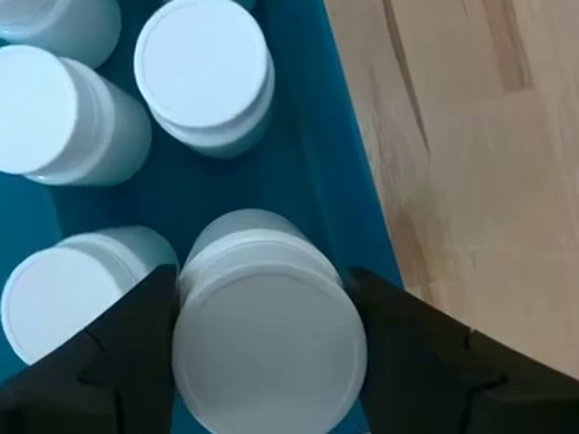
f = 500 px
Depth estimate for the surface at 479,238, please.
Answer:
~20.6 centimeters
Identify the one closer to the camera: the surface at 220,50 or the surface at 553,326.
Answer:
the surface at 220,50
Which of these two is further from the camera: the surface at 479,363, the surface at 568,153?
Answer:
the surface at 568,153
